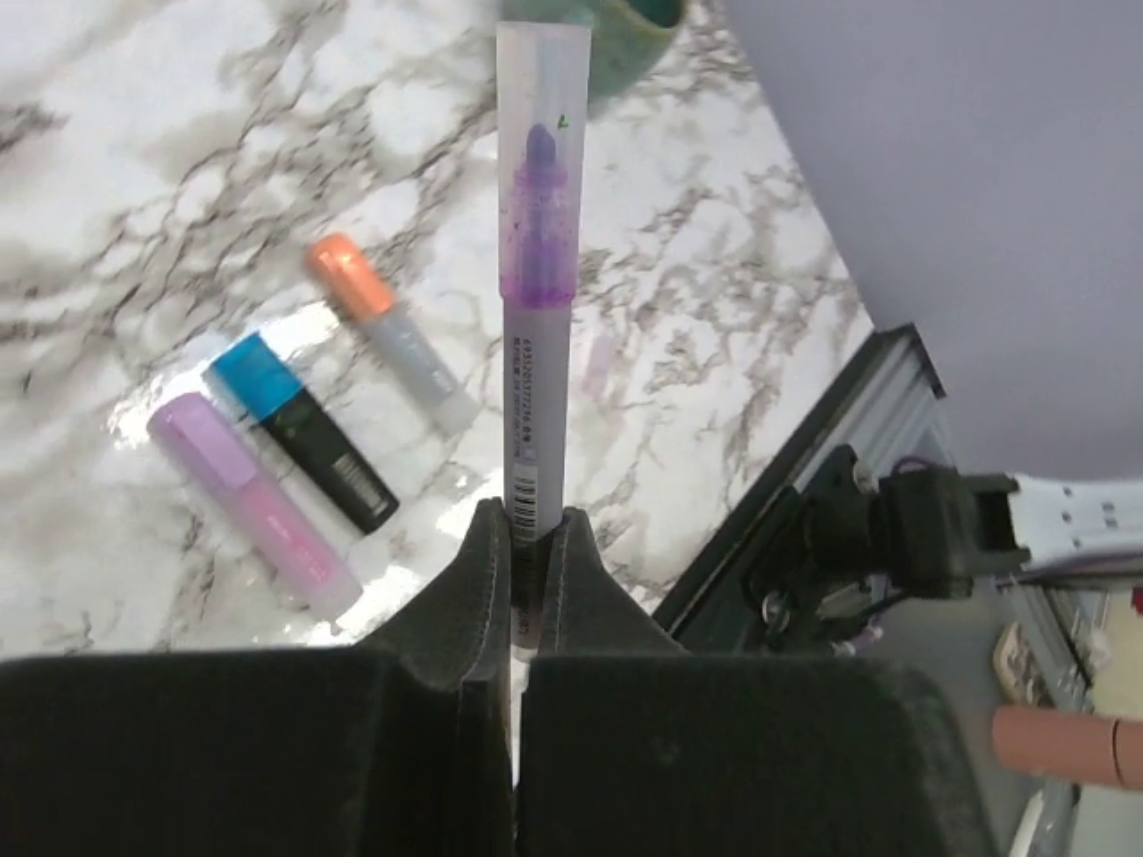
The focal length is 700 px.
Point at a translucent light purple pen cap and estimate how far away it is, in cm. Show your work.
Pixel: (191, 432)
Opposite edges: (166, 404), (351, 605)
Apparent size = √((351 - 166)² + (605 - 404)²) = 273 px
Real size ≈ 11.9 cm
Distance from the camera = focal length · real size / apparent size = 700 · 11.9 / 273 = 30.5 cm
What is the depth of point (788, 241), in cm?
63.7
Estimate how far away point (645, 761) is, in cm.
3.1
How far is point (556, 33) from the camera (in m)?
0.09
